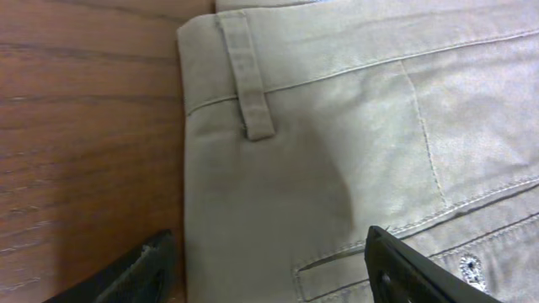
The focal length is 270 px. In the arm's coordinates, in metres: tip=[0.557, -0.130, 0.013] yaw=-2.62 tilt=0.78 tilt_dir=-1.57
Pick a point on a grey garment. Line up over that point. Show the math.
Grey garment: pixel (390, 83)
Where the gripper would land: (265, 250)
Offset right in the picture: about 0.052 m
Offset up in the picture: about 0.068 m
Picture right, in the arm's axes = (cos(yaw), sin(yaw)) = (cos(-2.62), sin(-2.62)) = (-0.867, -0.498)
Picture up, in the arm's axes = (-sin(yaw), cos(yaw)) = (0.498, -0.867)
Move = offset right * picture right + offset up * picture up = 0.052 * (-0.867, -0.498) + 0.068 * (0.498, -0.867) = (-0.011, -0.085) m
New position = tip + move = (0.557, -0.130) + (-0.011, -0.085) = (0.546, -0.215) m
Length of the move = sqrt((-0.011)^2 + (-0.085)^2) = 0.086 m
Already lined up (within 0.02 m)? 0.086 >= 0.02, so no
